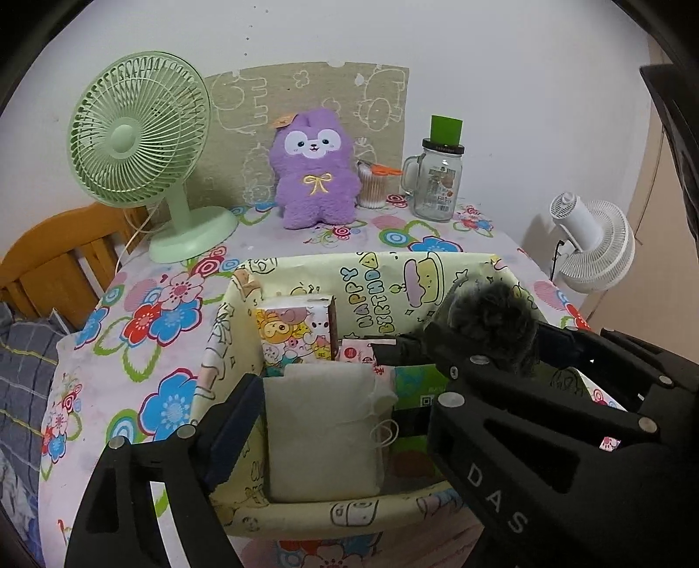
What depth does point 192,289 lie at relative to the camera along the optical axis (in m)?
0.302

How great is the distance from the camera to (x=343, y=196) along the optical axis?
0.396m

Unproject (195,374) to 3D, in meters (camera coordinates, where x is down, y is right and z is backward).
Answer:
(0.064, -0.145, -0.213)

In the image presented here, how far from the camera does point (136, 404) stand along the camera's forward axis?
0.594 ft

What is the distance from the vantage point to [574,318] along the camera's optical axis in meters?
0.276

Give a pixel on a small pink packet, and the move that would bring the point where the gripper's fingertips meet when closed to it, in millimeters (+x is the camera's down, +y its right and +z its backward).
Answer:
(356, 351), offset (-2, 4, -60)

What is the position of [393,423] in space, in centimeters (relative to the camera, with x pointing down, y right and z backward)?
(6.9, 2.5, -14.6)

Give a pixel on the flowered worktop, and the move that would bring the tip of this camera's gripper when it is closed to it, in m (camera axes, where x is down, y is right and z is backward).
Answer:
[144, 349], offset (0.014, -0.227, -0.097)

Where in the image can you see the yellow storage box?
(349, 517)

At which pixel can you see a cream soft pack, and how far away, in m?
(323, 430), 0.138 m

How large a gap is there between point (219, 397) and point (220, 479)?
0.054 m

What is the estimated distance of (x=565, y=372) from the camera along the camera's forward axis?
112mm

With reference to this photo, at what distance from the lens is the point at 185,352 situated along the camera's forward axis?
230 mm

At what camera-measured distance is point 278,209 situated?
0.470m

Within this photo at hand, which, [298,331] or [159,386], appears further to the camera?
[159,386]

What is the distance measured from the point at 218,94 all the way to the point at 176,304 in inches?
15.18

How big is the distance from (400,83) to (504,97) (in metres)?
0.258

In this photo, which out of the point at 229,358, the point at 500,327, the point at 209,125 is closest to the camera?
the point at 500,327

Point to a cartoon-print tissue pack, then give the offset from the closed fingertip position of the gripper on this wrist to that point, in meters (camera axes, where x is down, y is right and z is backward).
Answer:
(297, 334), offset (-0.016, -0.035, -0.039)

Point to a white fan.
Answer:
(589, 240)

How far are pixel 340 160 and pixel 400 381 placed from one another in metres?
0.357

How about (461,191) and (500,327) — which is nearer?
(500,327)

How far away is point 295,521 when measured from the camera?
0.066 metres
